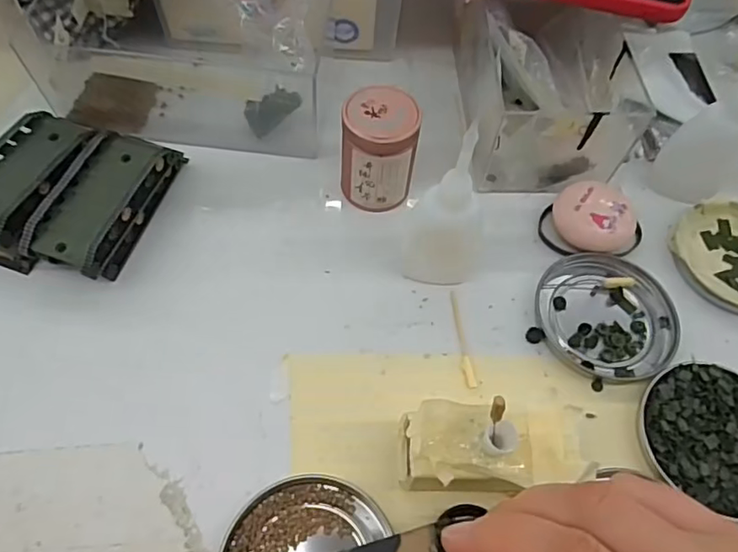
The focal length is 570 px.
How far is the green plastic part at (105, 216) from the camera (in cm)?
33.5
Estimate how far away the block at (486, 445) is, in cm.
26.8
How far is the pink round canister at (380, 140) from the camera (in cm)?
34.3
